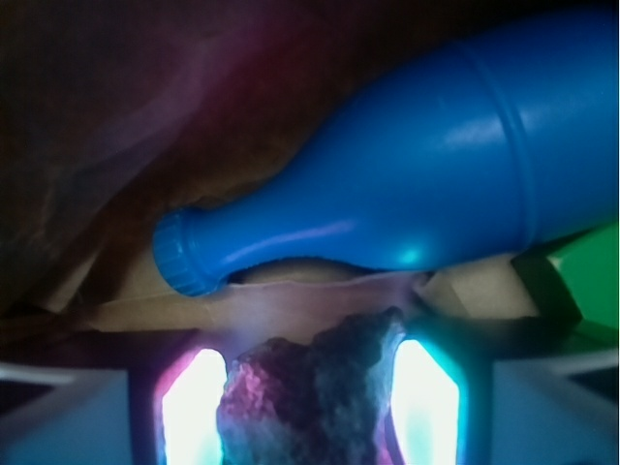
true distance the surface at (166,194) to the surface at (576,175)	0.08 m
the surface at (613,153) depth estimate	0.04 m
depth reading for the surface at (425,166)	0.05 m
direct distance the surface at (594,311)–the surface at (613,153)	0.03 m
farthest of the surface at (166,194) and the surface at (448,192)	The surface at (166,194)
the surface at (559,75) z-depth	0.04 m
